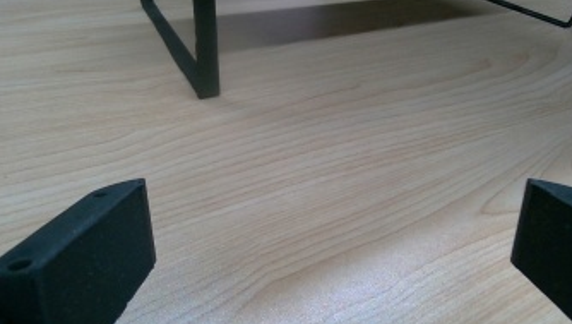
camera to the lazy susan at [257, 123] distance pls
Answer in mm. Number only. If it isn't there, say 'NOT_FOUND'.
NOT_FOUND
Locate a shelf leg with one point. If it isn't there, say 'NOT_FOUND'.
[204, 33]
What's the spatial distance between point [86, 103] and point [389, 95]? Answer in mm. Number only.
246
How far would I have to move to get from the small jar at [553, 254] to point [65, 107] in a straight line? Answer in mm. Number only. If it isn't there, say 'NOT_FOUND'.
NOT_FOUND
